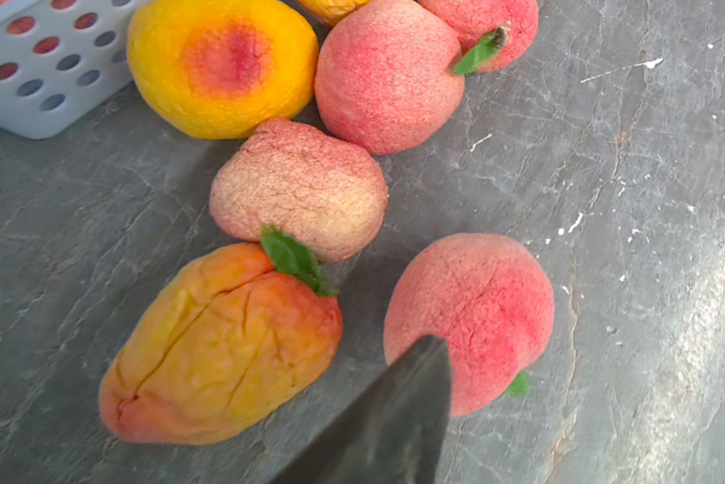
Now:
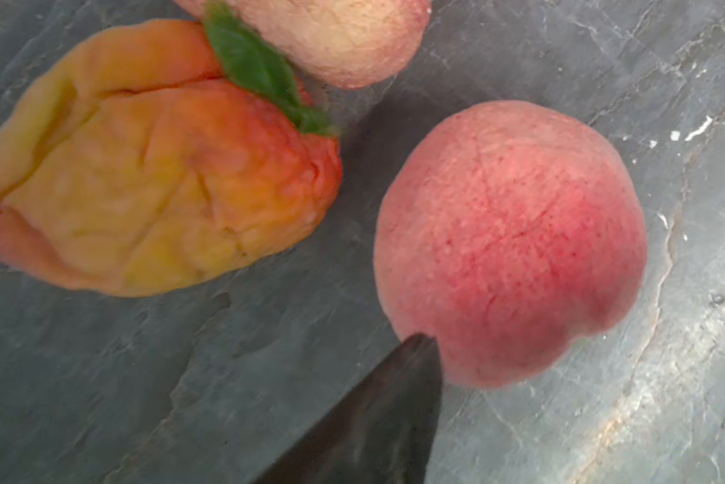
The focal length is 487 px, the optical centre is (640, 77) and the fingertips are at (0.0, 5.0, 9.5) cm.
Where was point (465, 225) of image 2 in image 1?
[448, 301]
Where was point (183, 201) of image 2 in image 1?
[265, 350]
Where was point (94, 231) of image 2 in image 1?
[211, 384]
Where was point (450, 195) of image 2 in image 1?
[436, 289]
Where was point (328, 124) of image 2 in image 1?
[331, 287]
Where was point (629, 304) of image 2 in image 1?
[553, 351]
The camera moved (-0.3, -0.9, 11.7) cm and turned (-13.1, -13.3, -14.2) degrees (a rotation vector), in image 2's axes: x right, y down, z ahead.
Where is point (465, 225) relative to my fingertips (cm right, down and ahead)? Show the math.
Match in image 1: (448, 301)
Lens distortion: small, but non-square pixels can throw off triangulation
Depth by eye: about 10.7 cm
Right of the camera: about -3.8 cm
Down from the camera: about 3.0 cm
From the fingertips = (right, down, depth) - fingertips = (-3.8, 3.0, 10.7) - (0.0, 5.0, 9.5) = (-3.8, -2.0, 1.2) cm
If I closed now, would that point be between the fingertips? no
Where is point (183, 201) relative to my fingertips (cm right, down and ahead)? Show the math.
Match in image 1: (265, 350)
Lens distortion: small
Corrected for the turn = (265, 350) rotated by (13.1, 13.3, 14.2) degrees = (407, 128)
Shift in x = 407 - 183 = 224 px
Pixels from centre = 407 - 640 = -233 px
Depth = (focal length * move right - pixels from centre * move ahead) / shift = (487 * (-0.3) - (-233) * 11.7) / 224 = (-146.1 - (-2726.1)) / 224 = 2580 / 224 = 11.5 cm
Right of the camera: about -10.8 cm
Down from the camera: about 2.7 cm
From the fingertips = (right, down, depth) - fingertips = (-10.8, 2.7, 11.5) - (0.0, 5.0, 9.5) = (-10.8, -2.3, 2.0) cm
If I closed now, would that point be between the fingertips? no
